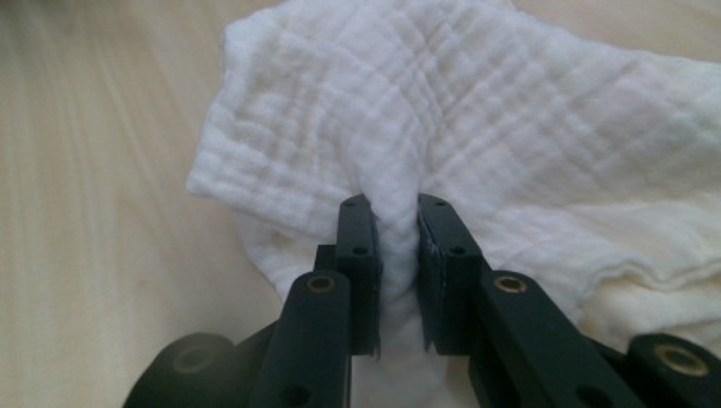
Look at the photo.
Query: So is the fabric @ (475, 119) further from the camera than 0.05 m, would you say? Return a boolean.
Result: True
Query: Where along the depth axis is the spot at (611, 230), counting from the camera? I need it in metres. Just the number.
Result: 0.090
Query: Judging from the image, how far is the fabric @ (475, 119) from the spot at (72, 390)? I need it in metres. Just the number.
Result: 0.152
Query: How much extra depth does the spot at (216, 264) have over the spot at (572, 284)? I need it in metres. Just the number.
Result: 0.041
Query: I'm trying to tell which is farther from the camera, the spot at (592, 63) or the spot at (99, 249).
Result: spot at (99, 249)
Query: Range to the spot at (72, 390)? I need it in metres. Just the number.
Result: 0.115
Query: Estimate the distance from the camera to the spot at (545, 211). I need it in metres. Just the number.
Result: 0.096
